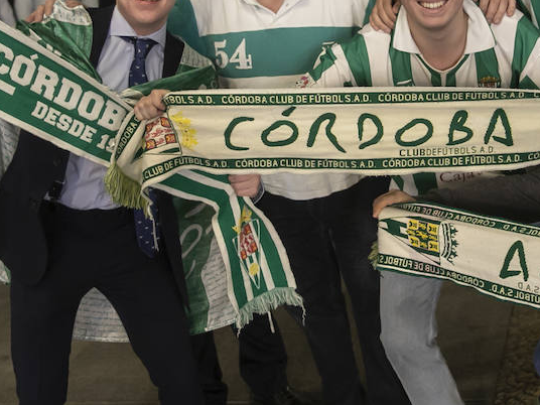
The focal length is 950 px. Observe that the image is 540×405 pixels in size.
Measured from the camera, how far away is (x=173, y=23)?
3.47m

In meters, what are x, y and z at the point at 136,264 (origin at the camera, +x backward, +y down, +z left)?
(-3.14, 0.20, 0.44)

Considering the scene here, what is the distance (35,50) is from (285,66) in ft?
2.86

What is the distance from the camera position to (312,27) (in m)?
3.32

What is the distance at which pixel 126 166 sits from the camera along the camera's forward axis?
304cm

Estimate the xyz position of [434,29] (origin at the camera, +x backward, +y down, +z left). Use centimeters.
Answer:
(-301, -56, -53)

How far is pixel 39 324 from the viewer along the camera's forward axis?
120 inches

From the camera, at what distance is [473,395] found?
12.6ft

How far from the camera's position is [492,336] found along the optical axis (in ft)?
14.2

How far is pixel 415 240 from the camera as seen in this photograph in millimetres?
3058

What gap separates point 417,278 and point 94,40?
4.32 ft

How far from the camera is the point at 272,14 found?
3319mm

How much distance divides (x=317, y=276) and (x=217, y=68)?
2.75 feet

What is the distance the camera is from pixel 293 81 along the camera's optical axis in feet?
11.0

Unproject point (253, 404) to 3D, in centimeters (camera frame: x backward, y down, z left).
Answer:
(-403, 83, 7)

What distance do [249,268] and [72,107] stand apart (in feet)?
2.77

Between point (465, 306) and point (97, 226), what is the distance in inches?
87.9

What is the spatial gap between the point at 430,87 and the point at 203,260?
104 cm
